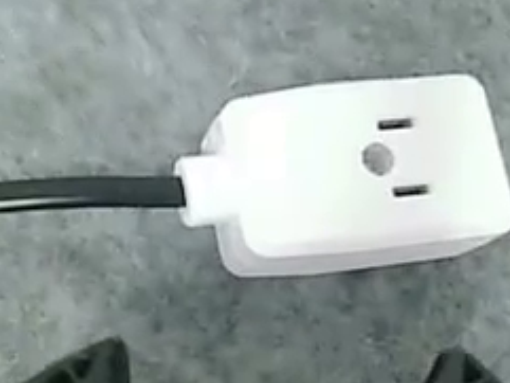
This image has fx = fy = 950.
### Need to know how long the plug at (356, 174) is before moving on. Reply in plain English.
2.2 in or so.

### Not the length, the width: how wide is the plug at (356, 174)? Reply in plain English.
That'd be about 1.3 in.

### Give the depth of the plug at (356, 174) relative to the camera. Reply in plain English.
It's about 6.3 in away.

